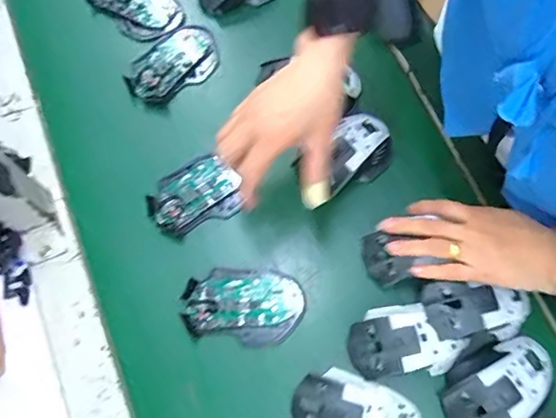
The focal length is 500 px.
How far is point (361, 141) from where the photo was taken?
52.2 centimetres

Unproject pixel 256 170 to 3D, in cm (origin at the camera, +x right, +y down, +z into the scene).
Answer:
(-1.6, -3.2, 42.6)

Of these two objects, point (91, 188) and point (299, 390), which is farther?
point (91, 188)

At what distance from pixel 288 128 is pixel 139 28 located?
306mm

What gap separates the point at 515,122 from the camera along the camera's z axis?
0.285 metres

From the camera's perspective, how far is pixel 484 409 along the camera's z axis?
1.414 feet

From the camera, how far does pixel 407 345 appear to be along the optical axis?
1.470 feet

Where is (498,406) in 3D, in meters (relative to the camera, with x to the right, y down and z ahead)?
(0.195, 0.175, 0.426)

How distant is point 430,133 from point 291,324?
286 mm

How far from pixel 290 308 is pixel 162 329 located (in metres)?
0.125

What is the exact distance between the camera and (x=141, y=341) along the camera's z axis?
49.4 cm

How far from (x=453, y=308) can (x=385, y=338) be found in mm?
68

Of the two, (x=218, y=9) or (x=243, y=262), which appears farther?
(x=218, y=9)

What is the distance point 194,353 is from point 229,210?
148mm

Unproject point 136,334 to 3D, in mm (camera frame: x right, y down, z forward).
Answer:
(-133, 120, 497)

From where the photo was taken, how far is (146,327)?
50.0cm

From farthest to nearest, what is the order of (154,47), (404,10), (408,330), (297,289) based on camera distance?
(154,47) > (297,289) > (408,330) > (404,10)

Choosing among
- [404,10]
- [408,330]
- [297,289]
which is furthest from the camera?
[297,289]

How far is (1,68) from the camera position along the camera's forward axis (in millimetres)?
601

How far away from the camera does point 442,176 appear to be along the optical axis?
0.599 m

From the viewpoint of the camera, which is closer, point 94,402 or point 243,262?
point 94,402

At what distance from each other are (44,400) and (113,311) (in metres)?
0.095

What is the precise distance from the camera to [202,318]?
489 mm
